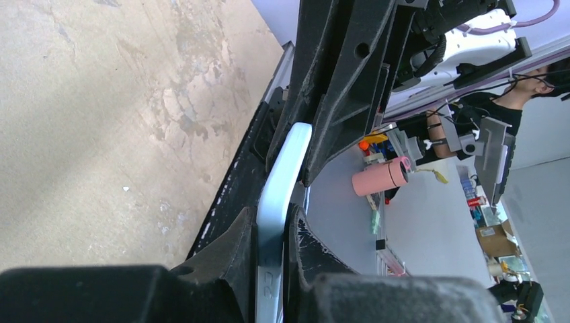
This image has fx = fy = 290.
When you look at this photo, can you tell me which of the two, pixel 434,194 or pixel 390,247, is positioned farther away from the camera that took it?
pixel 434,194
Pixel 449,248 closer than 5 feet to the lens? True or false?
false
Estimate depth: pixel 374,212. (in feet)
about 2.8 feet
